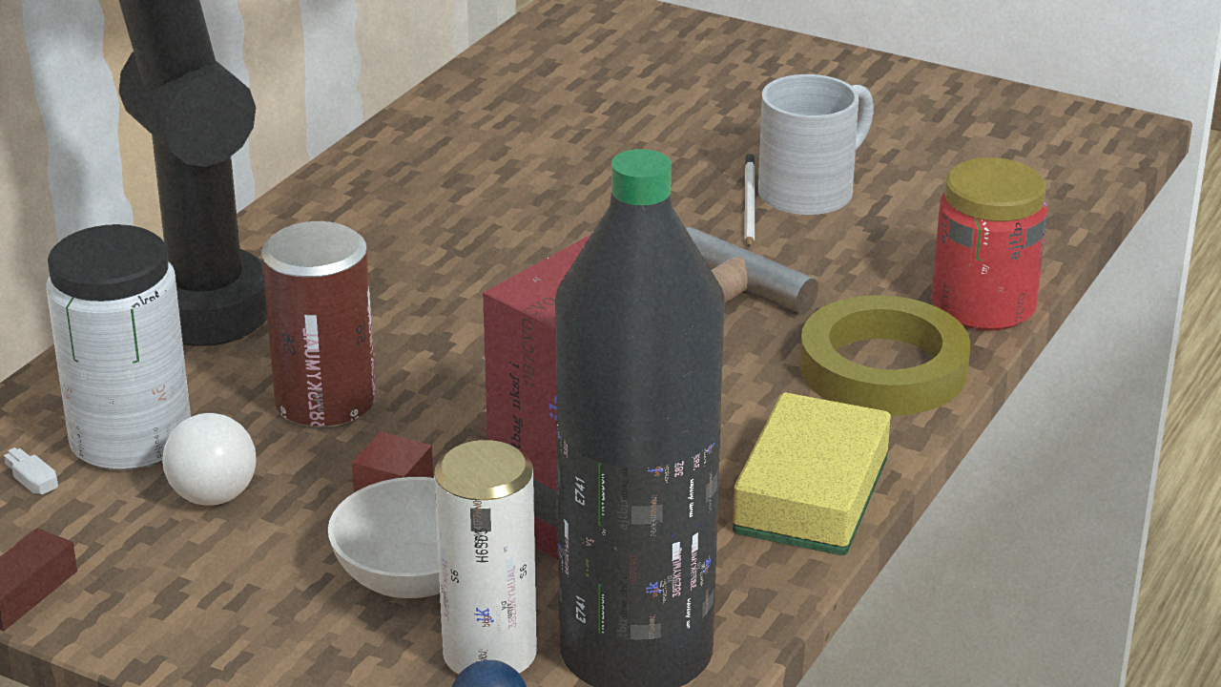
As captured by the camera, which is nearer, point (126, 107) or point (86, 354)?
point (86, 354)

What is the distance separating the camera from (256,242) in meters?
1.741

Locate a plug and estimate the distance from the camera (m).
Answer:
(31, 471), 1.477 m

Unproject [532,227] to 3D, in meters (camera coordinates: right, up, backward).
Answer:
(-0.058, 0.086, -1.761)

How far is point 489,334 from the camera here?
1.376 m

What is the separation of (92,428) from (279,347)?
0.418 ft

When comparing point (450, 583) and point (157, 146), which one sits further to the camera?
point (157, 146)

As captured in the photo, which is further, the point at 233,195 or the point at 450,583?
the point at 233,195

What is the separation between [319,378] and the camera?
1.511 m

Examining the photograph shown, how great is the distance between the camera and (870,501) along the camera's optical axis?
1.471m

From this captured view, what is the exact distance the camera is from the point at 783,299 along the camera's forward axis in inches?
64.99

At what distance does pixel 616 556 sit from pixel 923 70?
841 mm

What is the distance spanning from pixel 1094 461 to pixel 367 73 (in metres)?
0.736

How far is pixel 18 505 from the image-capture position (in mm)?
1466

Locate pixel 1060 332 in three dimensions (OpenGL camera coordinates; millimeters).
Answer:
(393, 10, -2067)

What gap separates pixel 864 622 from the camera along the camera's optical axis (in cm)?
233.9

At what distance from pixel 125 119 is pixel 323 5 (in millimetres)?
267

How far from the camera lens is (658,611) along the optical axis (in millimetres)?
1286

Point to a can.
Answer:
(320, 323)
